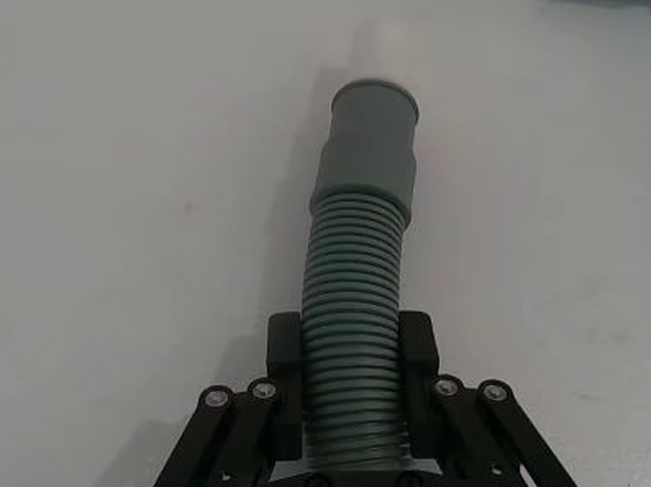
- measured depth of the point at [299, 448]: 5.6 inches.
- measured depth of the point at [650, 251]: 7.4 inches.
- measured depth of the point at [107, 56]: 8.8 inches.
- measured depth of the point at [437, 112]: 8.2 inches.
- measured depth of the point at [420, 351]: 6.0 inches.
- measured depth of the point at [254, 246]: 7.6 inches.
